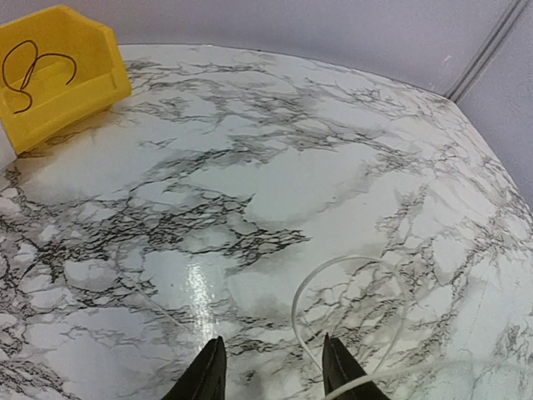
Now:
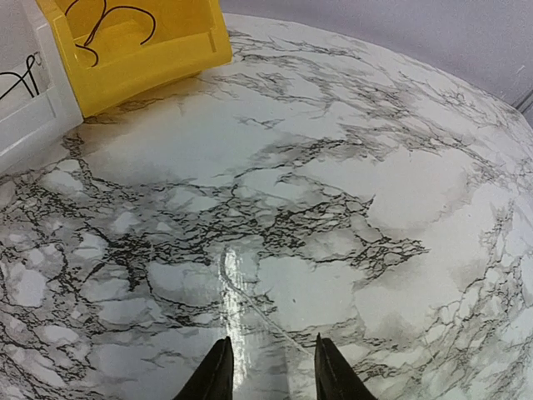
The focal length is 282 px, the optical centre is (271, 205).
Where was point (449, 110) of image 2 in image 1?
[357, 107]
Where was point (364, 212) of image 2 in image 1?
[241, 210]
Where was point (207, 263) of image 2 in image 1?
[106, 259]
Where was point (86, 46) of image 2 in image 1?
[22, 89]
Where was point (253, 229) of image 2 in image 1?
[141, 230]
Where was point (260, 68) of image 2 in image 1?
[163, 95]
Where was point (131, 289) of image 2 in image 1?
[52, 281]
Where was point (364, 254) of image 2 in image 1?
[238, 245]
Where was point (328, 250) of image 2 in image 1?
[203, 243]
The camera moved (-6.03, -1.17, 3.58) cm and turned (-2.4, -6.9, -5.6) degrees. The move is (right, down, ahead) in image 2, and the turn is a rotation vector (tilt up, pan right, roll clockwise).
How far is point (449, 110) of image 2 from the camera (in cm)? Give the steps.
Match in image 1: (357, 107)
Lens distortion: too large to triangulate
Depth ~ 31.2 cm
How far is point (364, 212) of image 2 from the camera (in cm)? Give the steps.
Match in image 1: (241, 210)
Lens distortion: small
Without the rotation = (241, 210) rotated by (2.4, 6.9, 5.6) degrees = (275, 197)
Disparity in x = 275 - 364 = -89 px
Pixels from centre = 275 - 271 = 4 px
Depth = (focal length * move right - pixels from centre * move ahead) / disparity = (282 * (-6.03) - 4 * 3.58) / (-89) = (-1700.46 - 14.32) / (-89) = -1714.78 / (-89) = 19.3 cm
